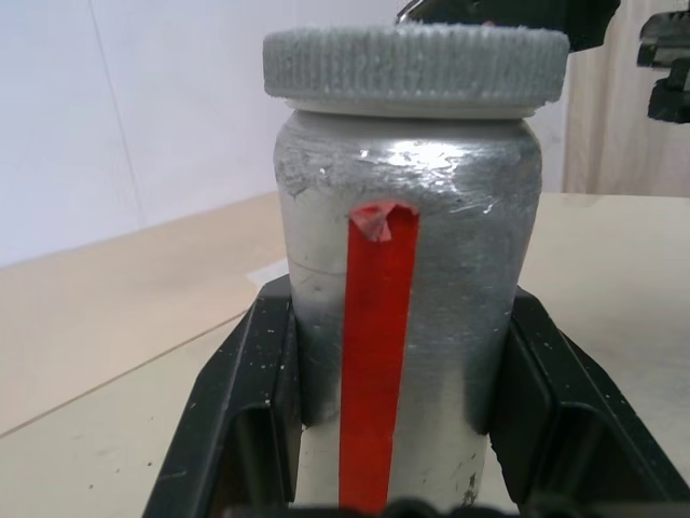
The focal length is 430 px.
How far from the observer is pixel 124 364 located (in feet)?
0.982

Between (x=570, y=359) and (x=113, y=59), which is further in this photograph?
(x=113, y=59)

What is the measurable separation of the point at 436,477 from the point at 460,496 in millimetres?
11

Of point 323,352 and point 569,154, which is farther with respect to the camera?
point 569,154

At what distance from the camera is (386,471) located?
7.4 cm

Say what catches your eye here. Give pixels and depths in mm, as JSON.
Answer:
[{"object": "jar", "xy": [404, 314], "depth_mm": 62}]

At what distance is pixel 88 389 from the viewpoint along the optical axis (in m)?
0.274

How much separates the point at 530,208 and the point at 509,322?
0.020m

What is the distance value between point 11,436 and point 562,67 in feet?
1.020

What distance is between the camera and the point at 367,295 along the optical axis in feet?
0.200

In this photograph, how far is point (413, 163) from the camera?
0.058m

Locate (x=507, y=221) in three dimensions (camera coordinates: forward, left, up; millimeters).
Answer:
(61, -23, 6)

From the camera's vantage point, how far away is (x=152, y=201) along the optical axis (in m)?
0.671

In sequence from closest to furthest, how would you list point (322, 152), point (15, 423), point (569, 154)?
point (322, 152)
point (15, 423)
point (569, 154)

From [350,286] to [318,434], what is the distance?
1.31 inches

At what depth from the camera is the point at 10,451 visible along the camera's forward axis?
0.742ft

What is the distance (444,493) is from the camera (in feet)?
0.260

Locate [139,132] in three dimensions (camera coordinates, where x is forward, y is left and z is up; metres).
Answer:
(0.640, 0.314, 0.197)
